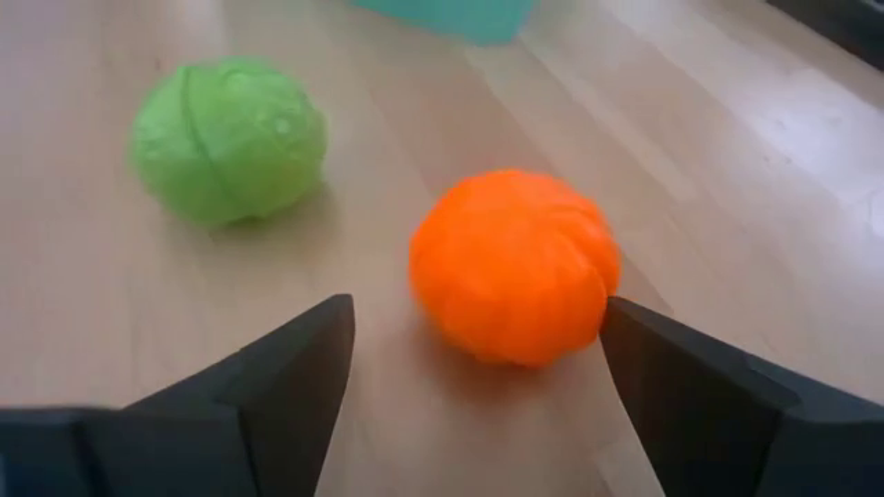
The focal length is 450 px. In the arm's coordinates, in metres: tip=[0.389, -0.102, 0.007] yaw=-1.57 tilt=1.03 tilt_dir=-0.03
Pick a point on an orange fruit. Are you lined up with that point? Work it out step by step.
Orange fruit: pixel (514, 265)
Going straight down, the gripper lands at: (484, 320)
Error right in the picture ~ 0.005 m
Error up in the picture ~ 0.004 m
Picture right, in the arm's axes = (cos(yaw), sin(yaw)) = (cos(-1.57), sin(-1.57)) = (0.001, -1.000)
Picture up, in the arm's axes = (-sin(yaw), cos(yaw)) = (1.000, 0.001)
Move = error right * picture right + error up * picture up = 0.005 * (0.001, -1.000) + 0.004 * (1.000, 0.001) = (0.004, -0.005) m
Goal = tip + move = (0.389, -0.102) + (0.004, -0.005) = (0.393, -0.107) m
Length of the move = sqrt(0.004**2 + (-0.005)**2) = 0.006 m
Lined up (within 0.02 m)? 0.006 < 0.02, so yes
